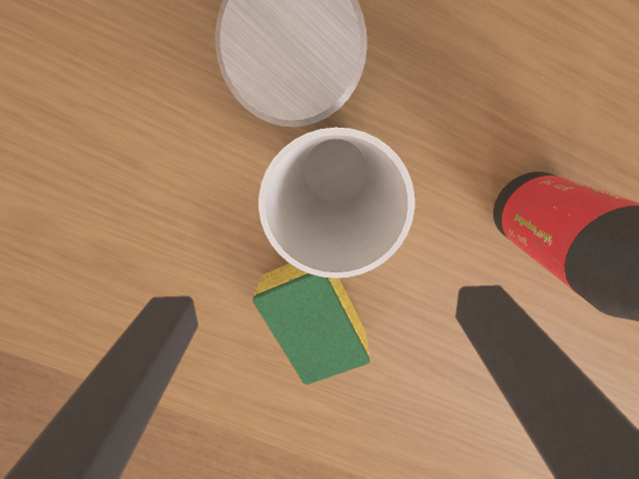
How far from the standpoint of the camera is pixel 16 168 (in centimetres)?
25.9

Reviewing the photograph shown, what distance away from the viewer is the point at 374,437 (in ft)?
1.14

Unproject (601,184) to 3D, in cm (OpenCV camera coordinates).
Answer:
(19.9, -3.9, 24.7)

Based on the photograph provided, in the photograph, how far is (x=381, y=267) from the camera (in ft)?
0.91

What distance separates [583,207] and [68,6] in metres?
0.32

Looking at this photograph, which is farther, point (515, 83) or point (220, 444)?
point (220, 444)

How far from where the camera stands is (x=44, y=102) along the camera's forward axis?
0.24m

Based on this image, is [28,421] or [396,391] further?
[28,421]

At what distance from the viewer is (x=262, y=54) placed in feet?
0.64

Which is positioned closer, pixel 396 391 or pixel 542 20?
pixel 542 20

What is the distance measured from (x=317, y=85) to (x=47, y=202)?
0.23 metres

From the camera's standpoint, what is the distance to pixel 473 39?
21.8 centimetres

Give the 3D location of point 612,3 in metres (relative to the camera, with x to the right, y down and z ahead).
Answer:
(0.174, -0.140, 0.208)

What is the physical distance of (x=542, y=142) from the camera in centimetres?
23.8

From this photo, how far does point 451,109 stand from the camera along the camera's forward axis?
233mm

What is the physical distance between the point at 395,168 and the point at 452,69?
4.49 inches

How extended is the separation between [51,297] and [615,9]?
0.46 m
